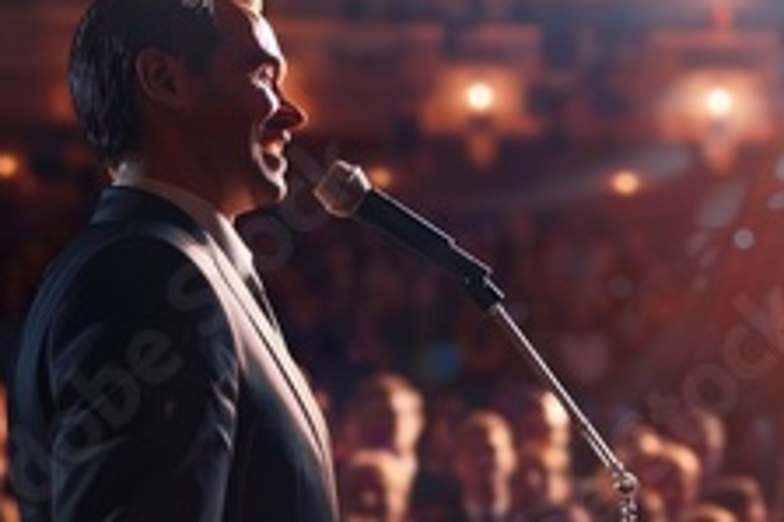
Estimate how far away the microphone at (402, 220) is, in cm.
245.7
